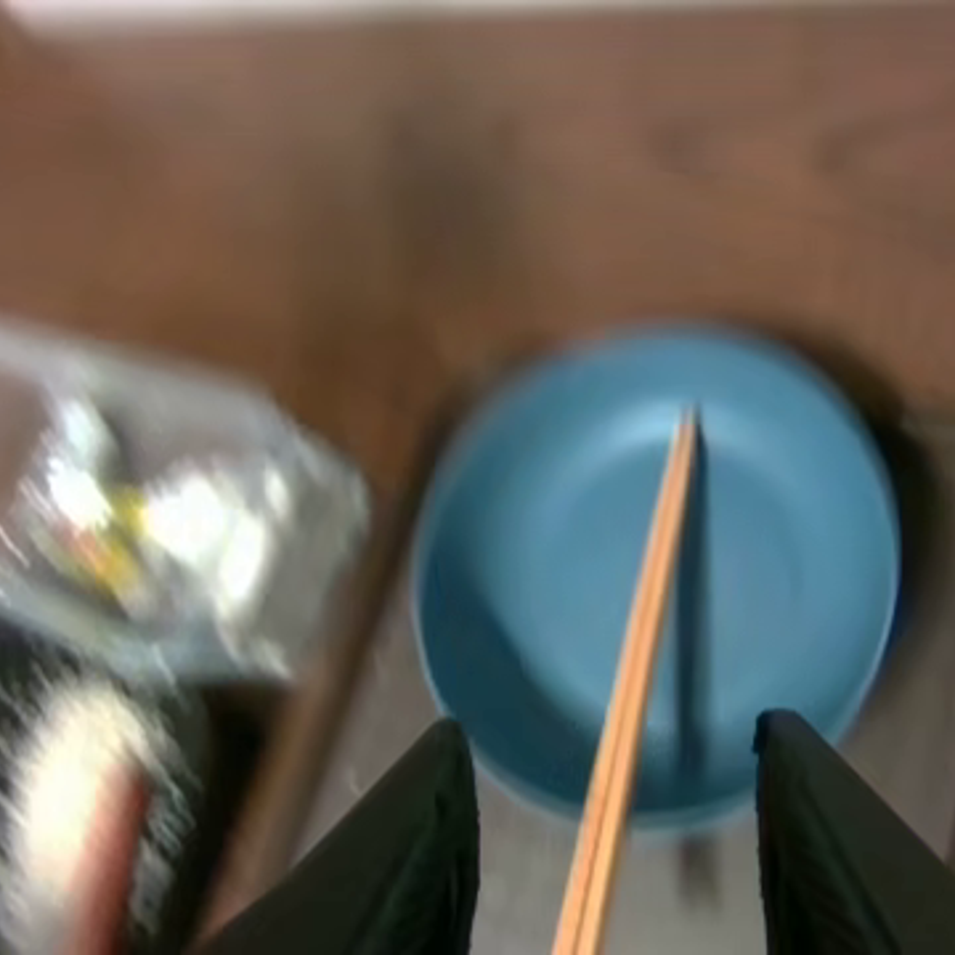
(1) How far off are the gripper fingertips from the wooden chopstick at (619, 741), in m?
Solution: My estimate: 0.235m.
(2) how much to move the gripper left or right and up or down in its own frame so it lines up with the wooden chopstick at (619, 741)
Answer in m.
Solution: Shift 0.007m to the right and 0.153m down.
